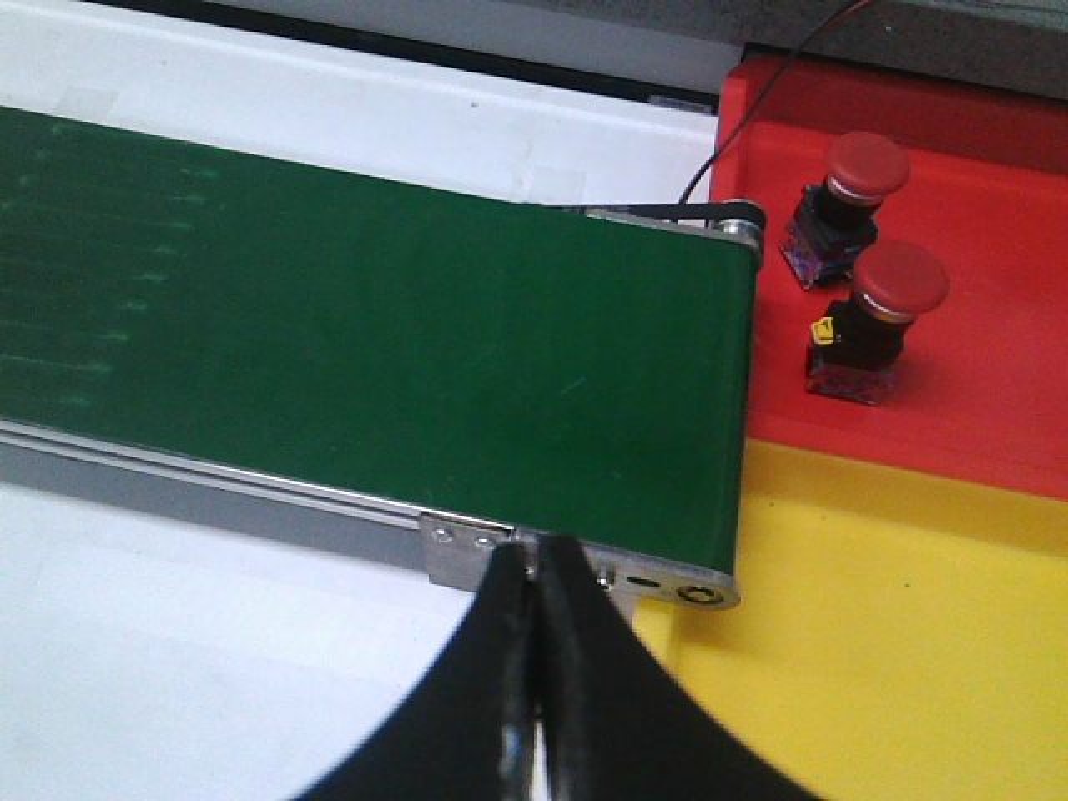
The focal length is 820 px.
How far is the red tray at (x=977, y=413) located from the red button at (x=865, y=162) in mm?
Answer: around 132 millimeters
In the real world, how wide is the red button at (x=865, y=162) in mm?
Answer: around 36 millimeters
What's the depth to the red tray at (x=977, y=413) in mm?
Answer: around 397 millimeters
